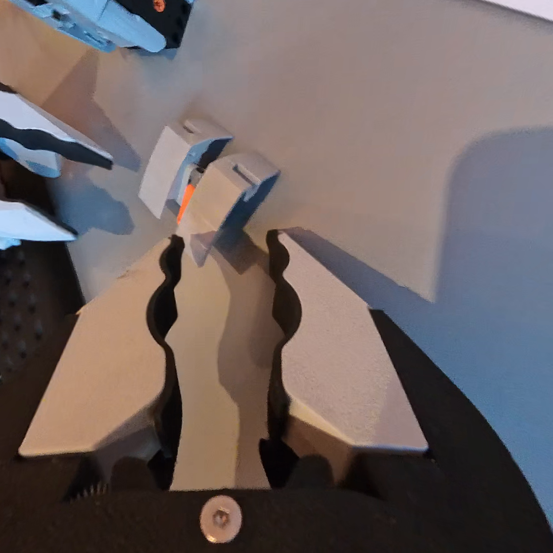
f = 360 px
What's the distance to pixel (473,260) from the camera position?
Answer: Looks like 12.1 cm.
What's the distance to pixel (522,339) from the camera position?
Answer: Looks like 11.3 cm.
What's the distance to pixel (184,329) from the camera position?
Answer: Looks like 17.9 cm.
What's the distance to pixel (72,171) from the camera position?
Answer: Looks like 25.1 cm.
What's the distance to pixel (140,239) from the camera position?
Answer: Looks like 20.4 cm.
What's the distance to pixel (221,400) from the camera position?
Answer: Looks like 16.3 cm.
